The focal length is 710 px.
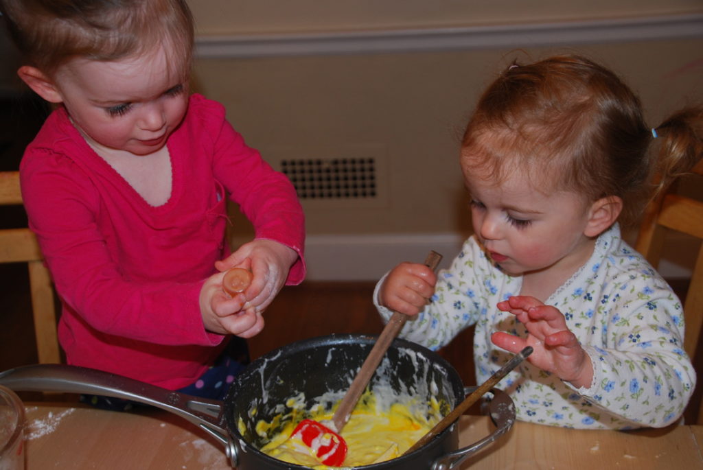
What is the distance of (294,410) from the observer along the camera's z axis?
0.95 m

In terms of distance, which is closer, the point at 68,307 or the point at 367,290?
the point at 68,307

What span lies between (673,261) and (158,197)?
6.76ft

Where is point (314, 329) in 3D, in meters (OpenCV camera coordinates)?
(-0.13, 0.32, 2.43)

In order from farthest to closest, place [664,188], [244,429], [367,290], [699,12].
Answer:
[367,290] → [699,12] → [664,188] → [244,429]

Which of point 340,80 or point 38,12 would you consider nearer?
point 38,12

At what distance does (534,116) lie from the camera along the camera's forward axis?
0.95m

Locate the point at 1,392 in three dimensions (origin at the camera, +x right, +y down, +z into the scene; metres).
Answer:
(-0.38, 0.17, 0.76)

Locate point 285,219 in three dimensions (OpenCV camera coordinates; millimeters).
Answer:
(-95, -22, 1026)

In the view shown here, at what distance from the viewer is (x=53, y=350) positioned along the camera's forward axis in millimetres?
1181

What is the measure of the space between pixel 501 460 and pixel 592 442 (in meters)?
0.12

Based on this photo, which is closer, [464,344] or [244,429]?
[244,429]

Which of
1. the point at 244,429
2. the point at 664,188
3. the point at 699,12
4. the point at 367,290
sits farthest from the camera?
the point at 367,290

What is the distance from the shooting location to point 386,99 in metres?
2.37

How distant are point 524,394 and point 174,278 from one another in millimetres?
584

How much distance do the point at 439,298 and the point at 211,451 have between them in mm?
458

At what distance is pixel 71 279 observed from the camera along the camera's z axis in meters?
0.92

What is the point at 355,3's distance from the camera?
2275 mm

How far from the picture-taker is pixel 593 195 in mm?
976

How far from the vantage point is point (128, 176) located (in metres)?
1.06

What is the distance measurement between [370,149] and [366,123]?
0.10 m

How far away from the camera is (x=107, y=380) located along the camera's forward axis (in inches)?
31.5

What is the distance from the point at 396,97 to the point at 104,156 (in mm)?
1466
